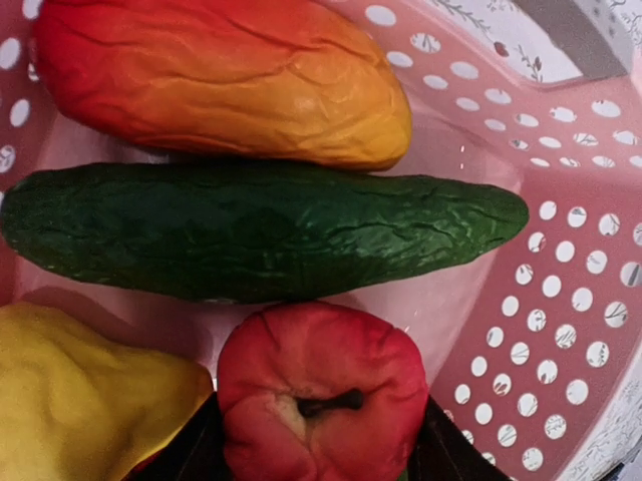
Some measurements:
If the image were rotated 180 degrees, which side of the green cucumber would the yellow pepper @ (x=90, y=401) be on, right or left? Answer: right
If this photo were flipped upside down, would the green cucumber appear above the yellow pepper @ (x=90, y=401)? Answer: no
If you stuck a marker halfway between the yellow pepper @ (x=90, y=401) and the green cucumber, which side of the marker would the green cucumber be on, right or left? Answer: right
